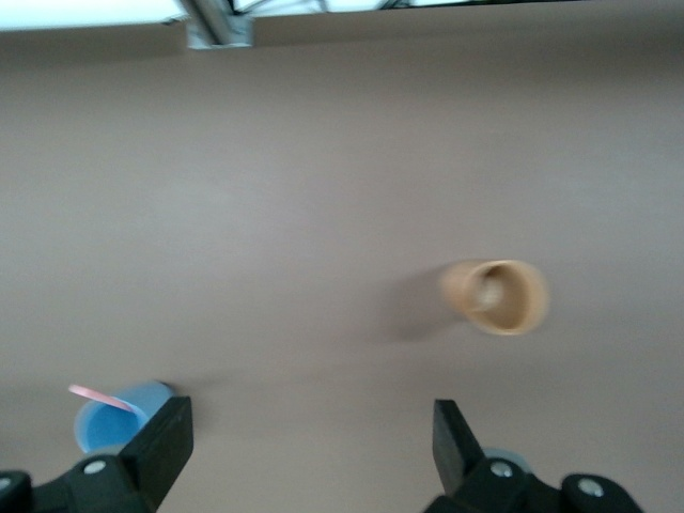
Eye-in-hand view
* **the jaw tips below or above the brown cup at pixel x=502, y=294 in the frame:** Below.
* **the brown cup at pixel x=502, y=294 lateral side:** Right.
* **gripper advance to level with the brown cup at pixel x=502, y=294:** 36 cm.
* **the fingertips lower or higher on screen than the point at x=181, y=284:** Lower.
